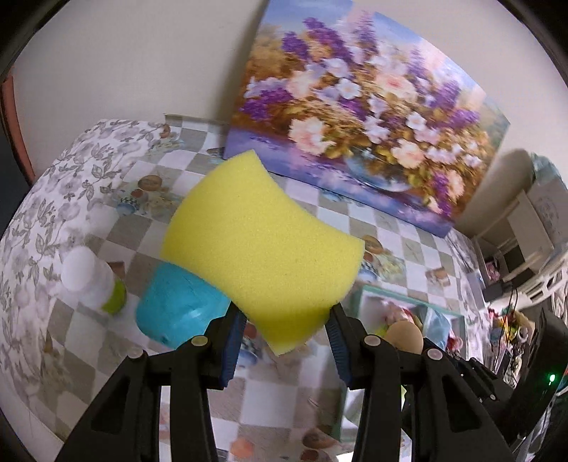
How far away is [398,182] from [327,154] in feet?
0.55

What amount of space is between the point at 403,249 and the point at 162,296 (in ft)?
1.43

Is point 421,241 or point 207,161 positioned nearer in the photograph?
point 207,161

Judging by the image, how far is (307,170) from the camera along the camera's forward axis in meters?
0.41

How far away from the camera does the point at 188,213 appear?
0.10 m

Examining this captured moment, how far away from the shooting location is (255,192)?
0.10m

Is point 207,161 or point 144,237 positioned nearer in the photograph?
point 144,237

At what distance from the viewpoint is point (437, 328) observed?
0.927 feet

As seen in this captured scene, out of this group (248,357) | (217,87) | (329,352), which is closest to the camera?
(248,357)

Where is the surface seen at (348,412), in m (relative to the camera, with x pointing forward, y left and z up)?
(0.225, -0.090, -0.232)

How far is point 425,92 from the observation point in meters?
0.27

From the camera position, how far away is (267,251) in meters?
0.10

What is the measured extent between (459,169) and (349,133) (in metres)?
0.28

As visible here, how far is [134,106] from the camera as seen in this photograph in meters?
0.40

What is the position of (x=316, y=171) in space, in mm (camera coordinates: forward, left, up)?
(410, -65, 144)

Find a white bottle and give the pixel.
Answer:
(85, 280)

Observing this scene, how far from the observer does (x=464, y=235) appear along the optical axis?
54.1 centimetres

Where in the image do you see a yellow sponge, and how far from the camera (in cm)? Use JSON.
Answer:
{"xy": [262, 245], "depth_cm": 10.1}
